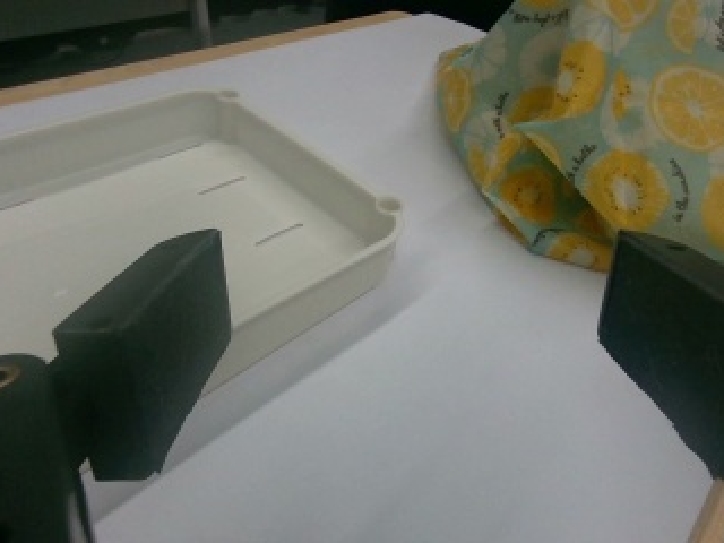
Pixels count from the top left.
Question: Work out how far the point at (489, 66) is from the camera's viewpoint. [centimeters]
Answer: 31.0

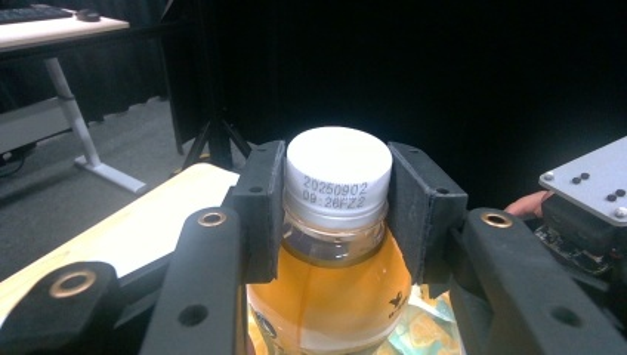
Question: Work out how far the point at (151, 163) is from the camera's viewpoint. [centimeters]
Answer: 171.3

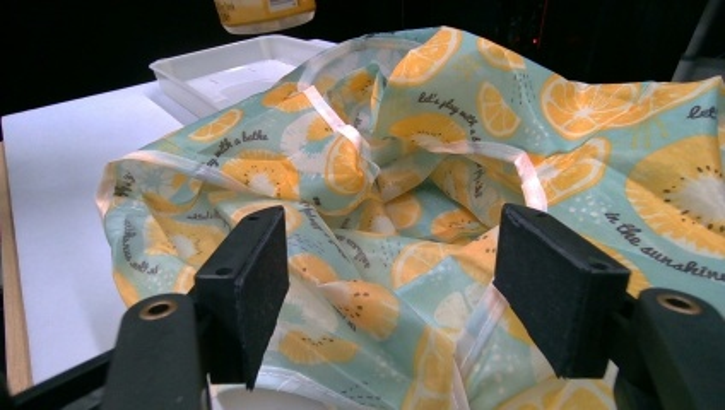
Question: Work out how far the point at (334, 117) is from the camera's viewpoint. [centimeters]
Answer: 19.8

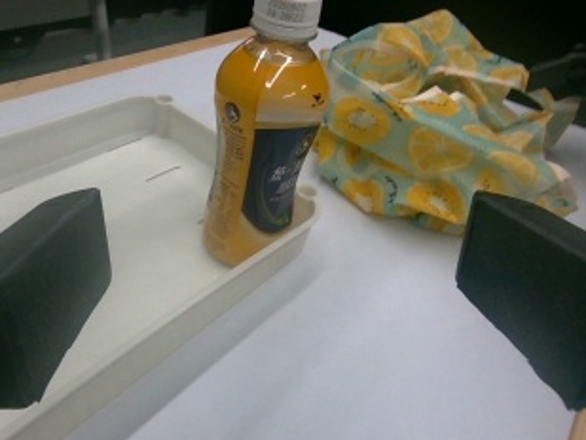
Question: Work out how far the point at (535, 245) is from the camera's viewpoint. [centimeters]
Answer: 7.9

